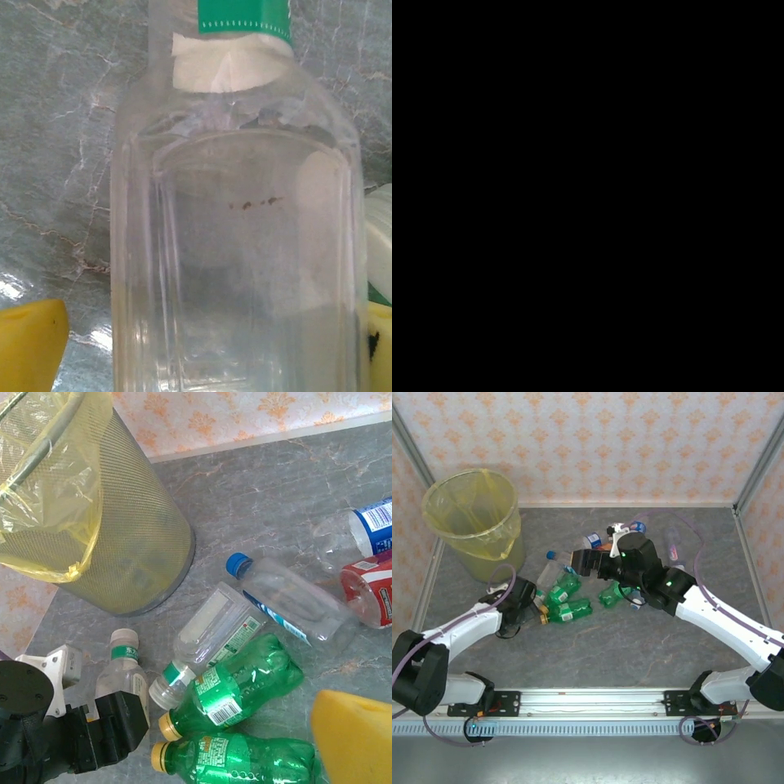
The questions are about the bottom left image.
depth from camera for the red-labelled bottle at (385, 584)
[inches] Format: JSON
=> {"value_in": 10.7}
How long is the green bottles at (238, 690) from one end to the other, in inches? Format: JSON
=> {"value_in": 5.6}
